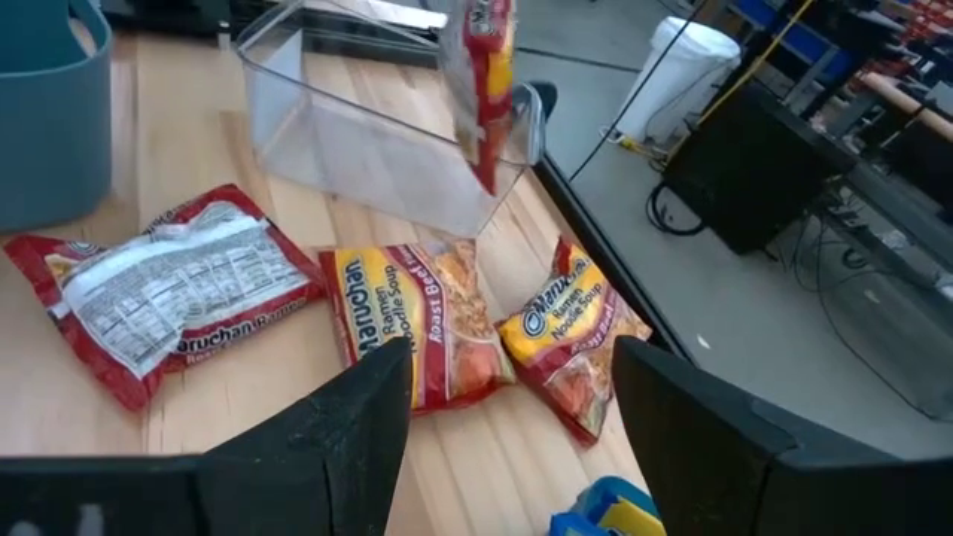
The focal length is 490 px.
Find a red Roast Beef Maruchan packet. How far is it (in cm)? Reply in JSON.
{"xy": [154, 300], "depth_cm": 26.6}
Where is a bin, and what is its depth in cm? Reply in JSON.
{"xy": [703, 57], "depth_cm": 224.6}
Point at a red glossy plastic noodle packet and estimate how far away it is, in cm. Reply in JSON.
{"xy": [478, 32], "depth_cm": 27.5}
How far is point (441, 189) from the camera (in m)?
0.41
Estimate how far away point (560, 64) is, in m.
2.99
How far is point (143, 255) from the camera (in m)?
0.28
